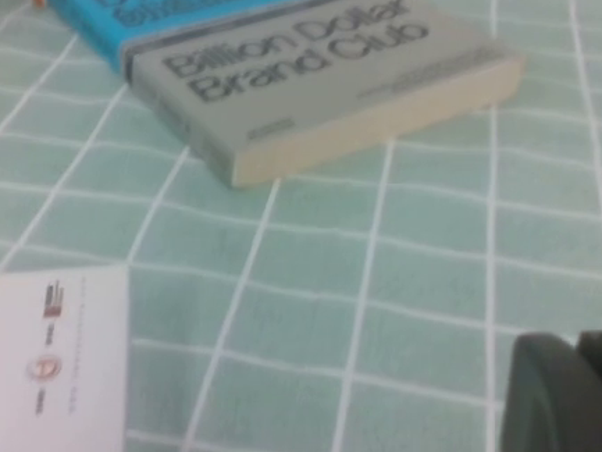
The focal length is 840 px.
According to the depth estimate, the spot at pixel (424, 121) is 41.7 centimeters from the camera.
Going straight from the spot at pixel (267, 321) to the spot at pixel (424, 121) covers 15.6 centimeters.
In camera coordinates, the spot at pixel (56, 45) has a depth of 48.0 centimeters.
